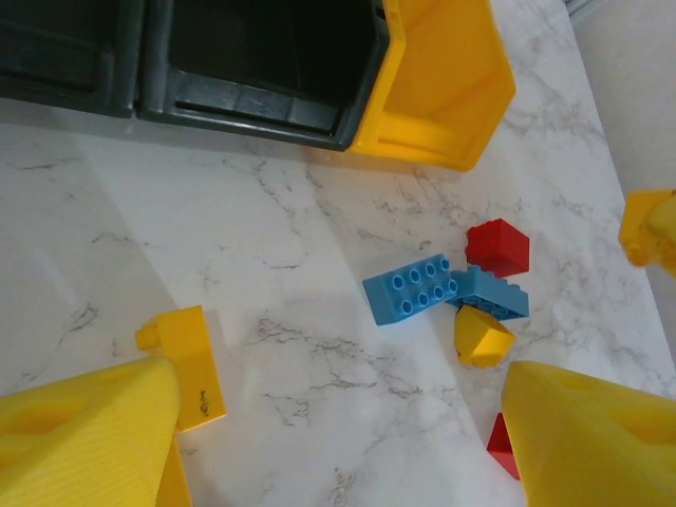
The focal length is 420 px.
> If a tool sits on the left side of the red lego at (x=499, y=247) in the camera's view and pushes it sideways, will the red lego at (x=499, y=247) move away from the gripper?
yes
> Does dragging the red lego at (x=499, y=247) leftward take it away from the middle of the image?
no
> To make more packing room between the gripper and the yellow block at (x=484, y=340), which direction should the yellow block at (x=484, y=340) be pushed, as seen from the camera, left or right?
right
